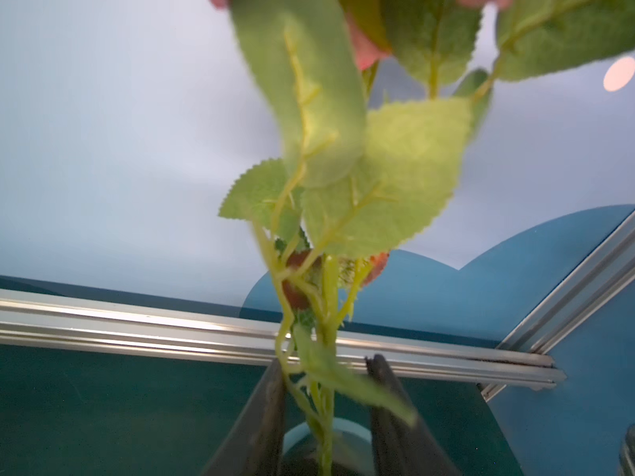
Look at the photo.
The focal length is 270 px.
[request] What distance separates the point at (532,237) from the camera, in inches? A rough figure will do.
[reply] 12 in
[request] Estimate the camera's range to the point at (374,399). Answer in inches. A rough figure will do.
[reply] 3 in
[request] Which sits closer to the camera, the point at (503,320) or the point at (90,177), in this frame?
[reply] the point at (90,177)
